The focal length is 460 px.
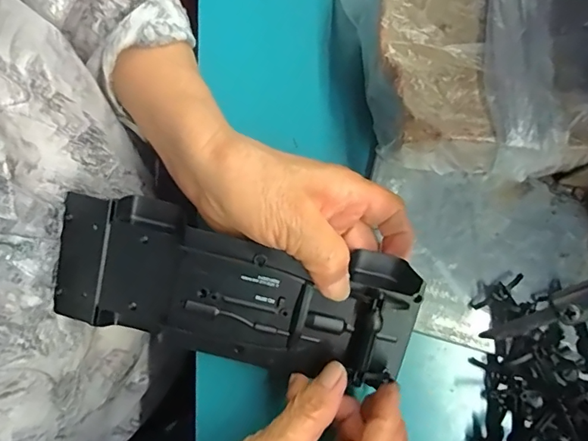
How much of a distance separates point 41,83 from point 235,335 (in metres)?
0.167

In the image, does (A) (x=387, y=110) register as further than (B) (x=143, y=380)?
No

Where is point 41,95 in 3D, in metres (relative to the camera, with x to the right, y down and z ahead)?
(-0.129, -0.064, 0.236)

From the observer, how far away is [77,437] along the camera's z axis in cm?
34.4

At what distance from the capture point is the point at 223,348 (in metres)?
0.257

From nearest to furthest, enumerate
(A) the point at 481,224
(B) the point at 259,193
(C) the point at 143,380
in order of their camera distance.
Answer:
(B) the point at 259,193 → (A) the point at 481,224 → (C) the point at 143,380

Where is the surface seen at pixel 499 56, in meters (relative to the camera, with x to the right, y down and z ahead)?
(0.110, -0.088, 0.248)

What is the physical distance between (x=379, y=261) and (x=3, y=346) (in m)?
0.192

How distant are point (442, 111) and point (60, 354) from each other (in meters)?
0.248

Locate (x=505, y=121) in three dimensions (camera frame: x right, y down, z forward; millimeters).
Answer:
(113, -53, 247)

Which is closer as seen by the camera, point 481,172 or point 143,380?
point 481,172

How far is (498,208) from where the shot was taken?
0.982 feet

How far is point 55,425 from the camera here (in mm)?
261

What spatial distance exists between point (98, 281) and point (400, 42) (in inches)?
8.41

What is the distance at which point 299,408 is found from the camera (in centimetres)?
22.8

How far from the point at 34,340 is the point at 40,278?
0.031m

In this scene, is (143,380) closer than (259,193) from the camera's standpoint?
No

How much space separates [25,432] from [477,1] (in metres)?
0.333

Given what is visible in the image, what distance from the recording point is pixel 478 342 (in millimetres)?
280

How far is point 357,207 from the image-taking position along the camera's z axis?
24.6 cm

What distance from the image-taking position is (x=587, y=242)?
0.964 ft

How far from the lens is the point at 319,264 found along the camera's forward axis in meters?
0.225

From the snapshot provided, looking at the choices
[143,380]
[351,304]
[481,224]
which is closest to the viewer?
[351,304]
